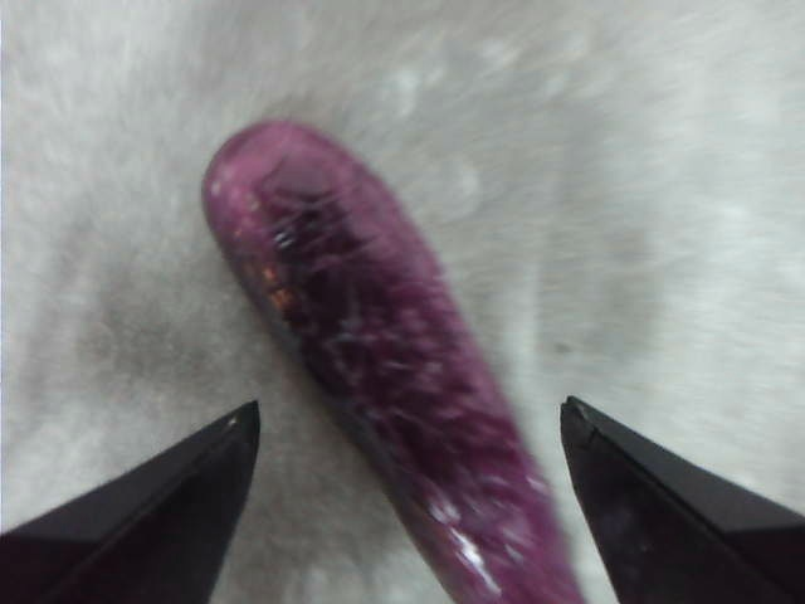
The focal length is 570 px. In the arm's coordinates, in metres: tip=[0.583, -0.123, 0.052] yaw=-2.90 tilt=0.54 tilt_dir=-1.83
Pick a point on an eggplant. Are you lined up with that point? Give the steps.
Eggplant: pixel (377, 365)
Where the gripper would land: (411, 418)
Error right in the picture ~ -0.008 m
Error up in the picture ~ 0.012 m
Picture right, in the arm's axes = (cos(yaw), sin(yaw)) = (cos(-2.90), sin(-2.90)) = (-0.971, -0.239)
Picture up, in the arm's axes = (-sin(yaw), cos(yaw)) = (0.239, -0.971)
Move = error right * picture right + error up * picture up = -0.008 * (-0.971, -0.239) + 0.012 * (0.239, -0.971) = (0.011, -0.010) m
New position = tip + move = (0.583, -0.123) + (0.011, -0.010) = (0.594, -0.133) m
Length of the move = sqrt(0.011**2 + (-0.010)**2) = 0.015 m
Lined up (within 0.02 m)? 0.015 < 0.02, so yes
